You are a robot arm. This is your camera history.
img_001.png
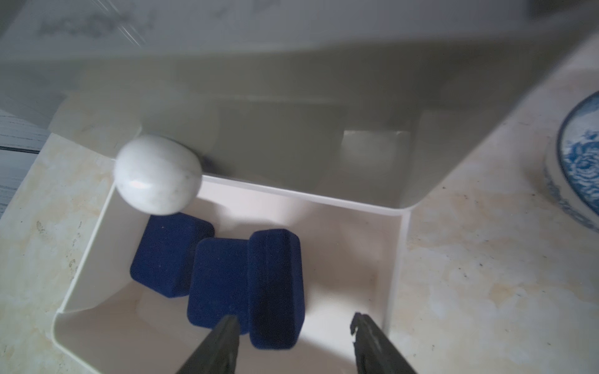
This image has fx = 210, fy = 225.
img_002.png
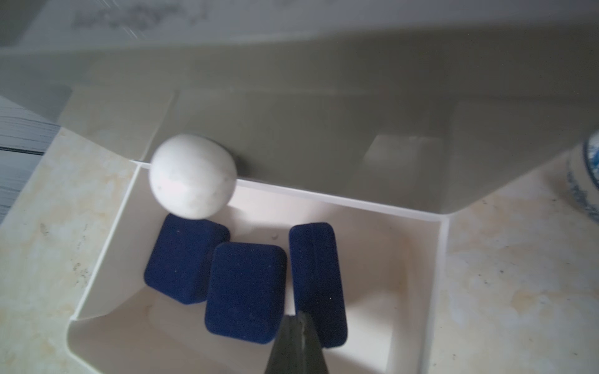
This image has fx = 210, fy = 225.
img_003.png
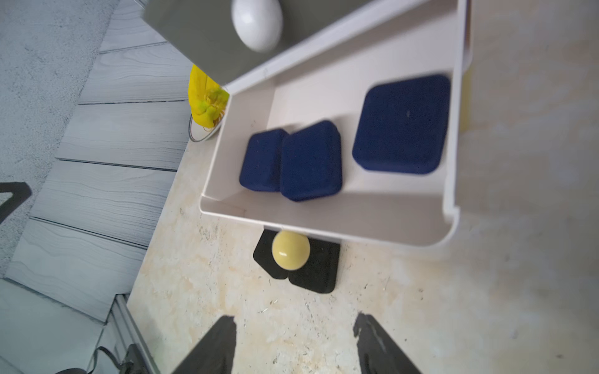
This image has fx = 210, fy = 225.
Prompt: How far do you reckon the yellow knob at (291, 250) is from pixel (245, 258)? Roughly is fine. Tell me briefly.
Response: approx 8 in

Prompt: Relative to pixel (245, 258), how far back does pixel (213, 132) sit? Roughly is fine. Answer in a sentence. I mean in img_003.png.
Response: My estimate is 7 in.

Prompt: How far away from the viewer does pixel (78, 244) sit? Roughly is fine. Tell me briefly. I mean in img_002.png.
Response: Roughly 13 in from the viewpoint.

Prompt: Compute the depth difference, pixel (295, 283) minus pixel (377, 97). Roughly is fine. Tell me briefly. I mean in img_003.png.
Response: Roughly 4 in.

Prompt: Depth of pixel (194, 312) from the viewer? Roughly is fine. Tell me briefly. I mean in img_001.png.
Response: Roughly 6 in.

